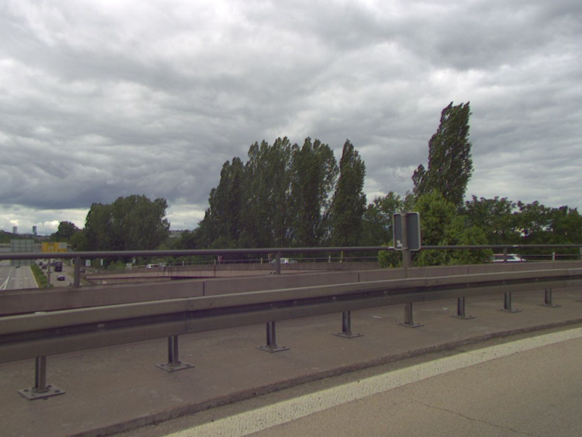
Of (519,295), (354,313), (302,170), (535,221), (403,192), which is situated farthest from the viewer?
(302,170)

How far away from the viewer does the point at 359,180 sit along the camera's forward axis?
6610 centimetres

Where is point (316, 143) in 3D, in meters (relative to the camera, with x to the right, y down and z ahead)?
(3.46, -10.70, 81.81)

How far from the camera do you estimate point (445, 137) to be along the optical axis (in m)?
58.9

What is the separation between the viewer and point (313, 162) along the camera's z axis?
73155 mm

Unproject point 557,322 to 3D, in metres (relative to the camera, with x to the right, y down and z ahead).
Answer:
(3.85, 1.48, 8.81)

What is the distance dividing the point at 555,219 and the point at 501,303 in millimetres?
47800

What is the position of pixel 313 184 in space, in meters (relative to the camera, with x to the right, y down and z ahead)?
(2.68, -4.24, 72.45)

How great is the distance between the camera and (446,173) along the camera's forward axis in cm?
5642

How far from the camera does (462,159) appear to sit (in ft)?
186

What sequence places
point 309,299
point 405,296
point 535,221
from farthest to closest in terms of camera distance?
point 535,221
point 405,296
point 309,299

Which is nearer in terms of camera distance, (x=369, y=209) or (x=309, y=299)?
(x=309, y=299)

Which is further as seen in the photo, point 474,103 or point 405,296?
point 474,103

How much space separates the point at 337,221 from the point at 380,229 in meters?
7.43

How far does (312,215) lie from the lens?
74.4 m

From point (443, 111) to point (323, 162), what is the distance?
2433 cm

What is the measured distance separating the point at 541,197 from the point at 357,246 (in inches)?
2007

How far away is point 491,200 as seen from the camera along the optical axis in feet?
185

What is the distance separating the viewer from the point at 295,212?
78.7 m

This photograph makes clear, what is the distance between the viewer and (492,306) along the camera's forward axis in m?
9.75

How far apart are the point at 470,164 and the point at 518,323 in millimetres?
51153

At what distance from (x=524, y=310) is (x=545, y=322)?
872mm

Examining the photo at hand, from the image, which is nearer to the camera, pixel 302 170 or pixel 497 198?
pixel 497 198
